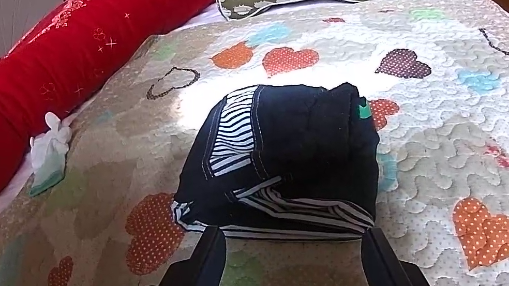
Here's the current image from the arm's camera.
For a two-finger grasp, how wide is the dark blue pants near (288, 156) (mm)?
approx. 162 mm
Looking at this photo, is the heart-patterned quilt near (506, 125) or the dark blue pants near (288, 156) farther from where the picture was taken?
the heart-patterned quilt
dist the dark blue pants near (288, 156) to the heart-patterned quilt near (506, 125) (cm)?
approx. 22.3 cm
